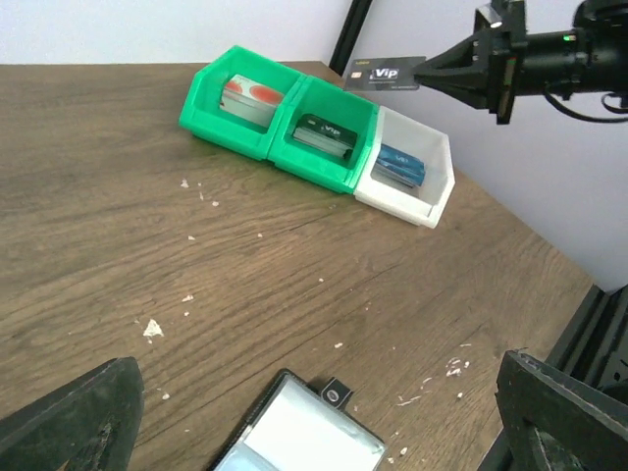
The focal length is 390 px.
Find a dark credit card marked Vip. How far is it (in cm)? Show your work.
Pixel: (385, 74)
Edges: (347, 76), (413, 73)
Span in pixels = sqrt((413 - 347)**2 + (76 - 73)**2) = 66 px
Actual span ~ 7.5 cm
Depth = focal length * actual span / span in pixels = 390 * 7.5 / 66 = 44.3 cm
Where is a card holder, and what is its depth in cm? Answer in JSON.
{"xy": [304, 438], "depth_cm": 29.2}
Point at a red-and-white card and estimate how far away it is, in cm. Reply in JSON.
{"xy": [252, 94], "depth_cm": 57.4}
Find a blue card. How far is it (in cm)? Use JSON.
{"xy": [400, 165], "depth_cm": 60.4}
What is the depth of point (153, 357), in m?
0.304
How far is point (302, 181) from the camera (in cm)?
53.4
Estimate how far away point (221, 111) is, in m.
0.585
